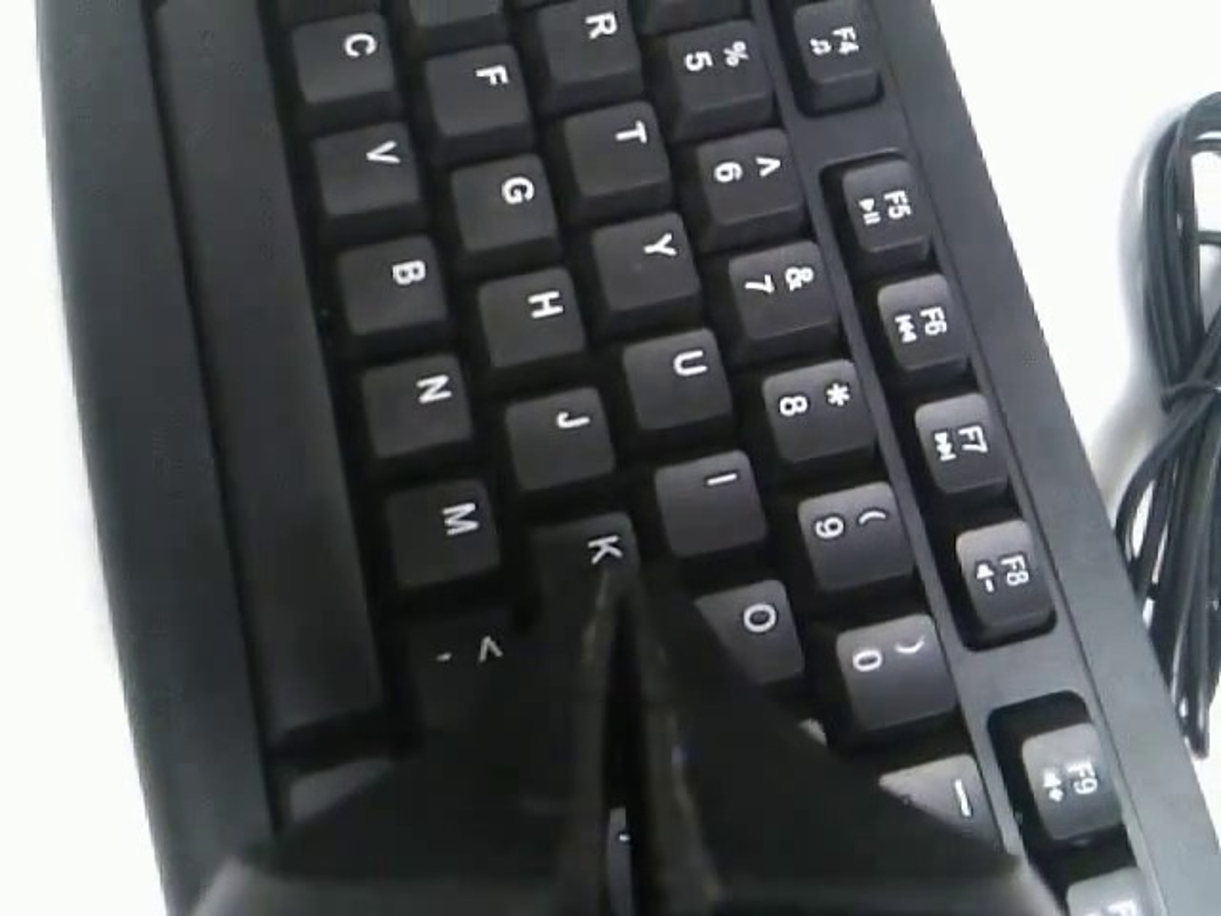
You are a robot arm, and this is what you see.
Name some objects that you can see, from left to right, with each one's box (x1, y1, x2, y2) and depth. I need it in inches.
- black keyboard: [42, 0, 1221, 916]; 5.4 in
- coiled black cable: [1116, 94, 1221, 758]; 6.0 in

